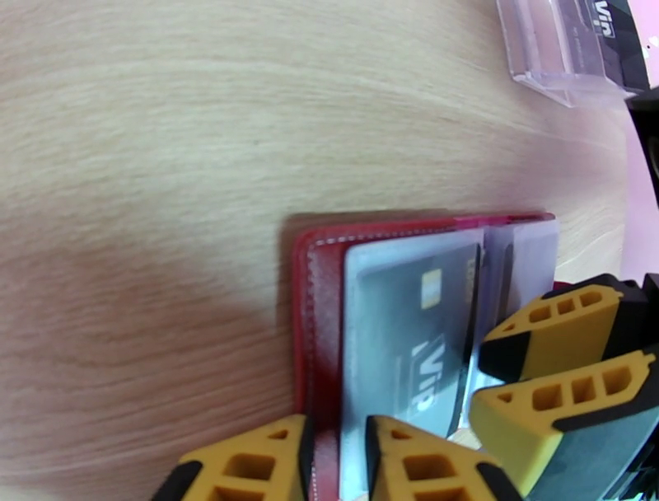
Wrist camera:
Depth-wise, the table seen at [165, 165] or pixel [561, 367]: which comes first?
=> table seen at [165, 165]
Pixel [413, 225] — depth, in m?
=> 0.099
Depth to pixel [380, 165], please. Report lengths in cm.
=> 9.3
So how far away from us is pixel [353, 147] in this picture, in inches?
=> 3.4
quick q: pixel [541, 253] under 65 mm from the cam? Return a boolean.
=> False
